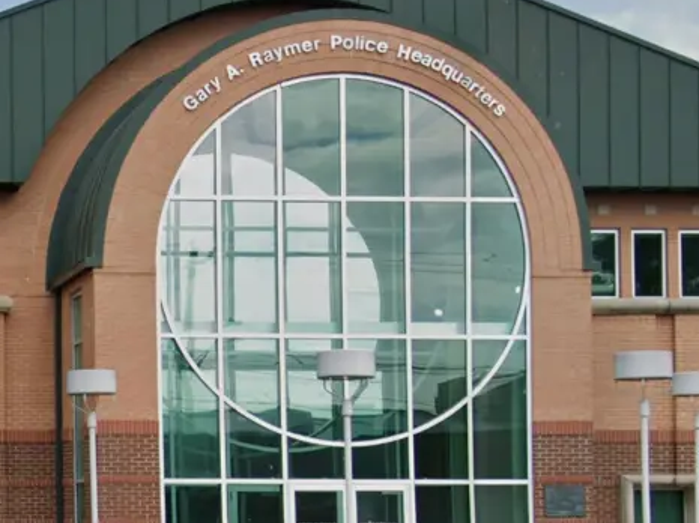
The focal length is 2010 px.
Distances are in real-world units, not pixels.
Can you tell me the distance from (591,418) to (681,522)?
3500 millimetres

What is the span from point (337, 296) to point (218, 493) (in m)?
3.25

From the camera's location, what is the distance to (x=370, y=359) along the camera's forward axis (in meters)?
23.2

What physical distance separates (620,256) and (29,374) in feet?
30.6

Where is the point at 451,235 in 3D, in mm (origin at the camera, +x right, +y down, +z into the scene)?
(1463, -376, 28772)

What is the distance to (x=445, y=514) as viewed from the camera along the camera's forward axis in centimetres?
2806

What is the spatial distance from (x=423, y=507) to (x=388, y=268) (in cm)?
342

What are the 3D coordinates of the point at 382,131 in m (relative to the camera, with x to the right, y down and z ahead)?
(0.47, -1.86, 28.82)

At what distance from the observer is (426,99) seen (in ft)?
94.9

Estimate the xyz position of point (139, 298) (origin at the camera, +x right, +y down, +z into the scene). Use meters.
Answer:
(-2.92, 0.51, 27.74)

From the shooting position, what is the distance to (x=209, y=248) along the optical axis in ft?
92.5

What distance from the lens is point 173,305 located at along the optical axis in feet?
91.8

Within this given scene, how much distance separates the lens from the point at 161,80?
28451 mm

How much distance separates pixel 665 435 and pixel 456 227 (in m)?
5.16

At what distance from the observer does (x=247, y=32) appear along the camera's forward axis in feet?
93.3

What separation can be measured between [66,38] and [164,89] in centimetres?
259

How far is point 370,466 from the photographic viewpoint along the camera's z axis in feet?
91.9

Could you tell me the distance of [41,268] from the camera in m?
30.4
